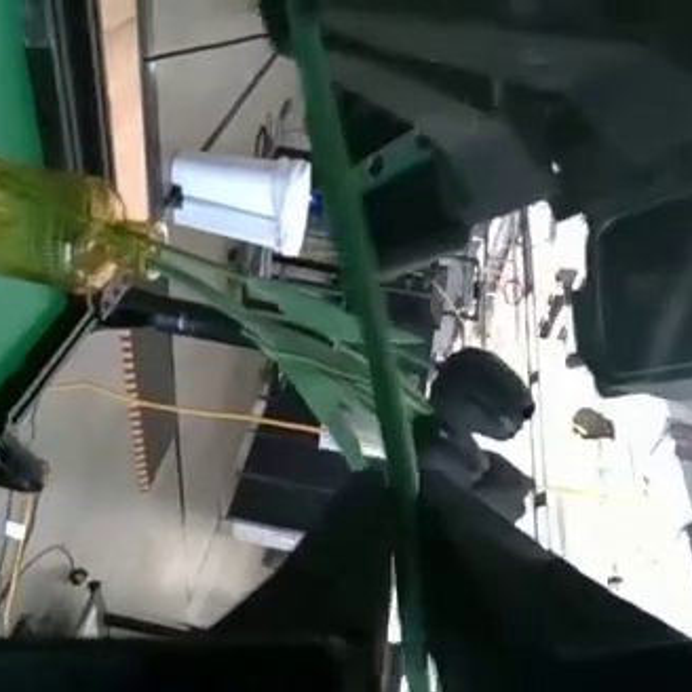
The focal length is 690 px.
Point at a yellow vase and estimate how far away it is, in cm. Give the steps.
Pixel: (3, 218)
Endpoints: (15, 278), (37, 168)
Size in pixels = sqrt((37 - 15)^2 + (278 - 168)^2) = 112 px
Actual size ≈ 5.9 cm
Distance from the camera = focal length * actual size / size in pixels = 690 * 5.9 / 112 = 36.3 cm
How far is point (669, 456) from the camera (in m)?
3.766
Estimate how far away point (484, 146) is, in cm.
14.8
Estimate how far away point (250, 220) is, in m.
3.210
